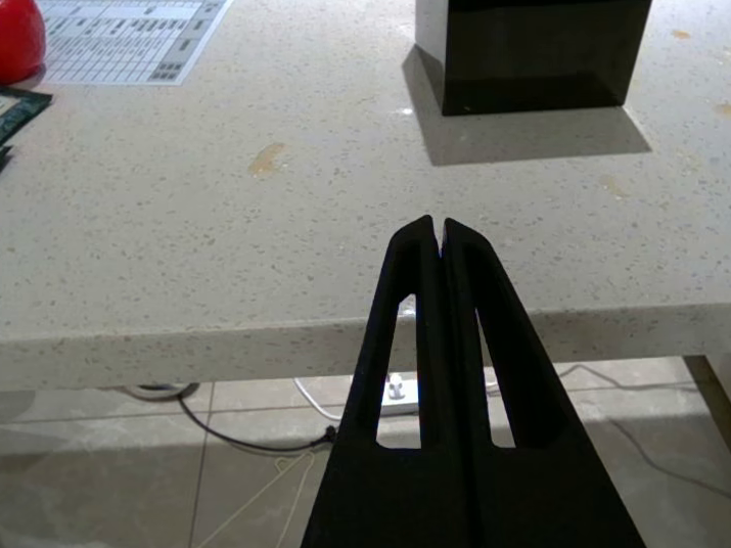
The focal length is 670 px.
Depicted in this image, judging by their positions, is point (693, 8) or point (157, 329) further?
point (693, 8)

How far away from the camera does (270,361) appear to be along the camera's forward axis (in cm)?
33.0

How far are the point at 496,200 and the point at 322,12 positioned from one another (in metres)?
0.326

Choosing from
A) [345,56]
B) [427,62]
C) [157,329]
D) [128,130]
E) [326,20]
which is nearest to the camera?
[157,329]

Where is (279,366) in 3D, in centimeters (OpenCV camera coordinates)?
(-4.4, 4.7, 33.3)

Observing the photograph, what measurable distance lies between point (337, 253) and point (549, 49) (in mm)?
211

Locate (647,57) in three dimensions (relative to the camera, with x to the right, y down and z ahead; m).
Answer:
(0.229, -0.177, 0.536)

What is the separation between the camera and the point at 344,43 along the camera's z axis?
566 mm

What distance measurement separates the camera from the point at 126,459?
4.180 ft

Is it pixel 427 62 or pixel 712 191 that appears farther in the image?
pixel 427 62

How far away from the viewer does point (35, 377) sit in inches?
13.02

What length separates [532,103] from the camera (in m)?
0.467

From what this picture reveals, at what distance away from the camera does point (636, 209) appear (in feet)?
1.268

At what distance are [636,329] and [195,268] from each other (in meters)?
0.230

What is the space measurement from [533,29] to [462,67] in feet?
0.167

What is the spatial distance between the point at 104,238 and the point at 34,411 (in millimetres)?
1170

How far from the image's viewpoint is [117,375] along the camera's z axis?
0.333 metres

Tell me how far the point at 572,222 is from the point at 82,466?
117.7 centimetres

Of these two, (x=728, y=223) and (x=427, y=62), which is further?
(x=427, y=62)

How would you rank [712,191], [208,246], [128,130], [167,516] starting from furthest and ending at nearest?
[167,516]
[128,130]
[712,191]
[208,246]

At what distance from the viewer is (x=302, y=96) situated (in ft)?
1.630

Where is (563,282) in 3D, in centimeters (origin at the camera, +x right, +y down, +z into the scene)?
(10.1, 0.5, 34.0)

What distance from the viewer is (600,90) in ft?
1.527
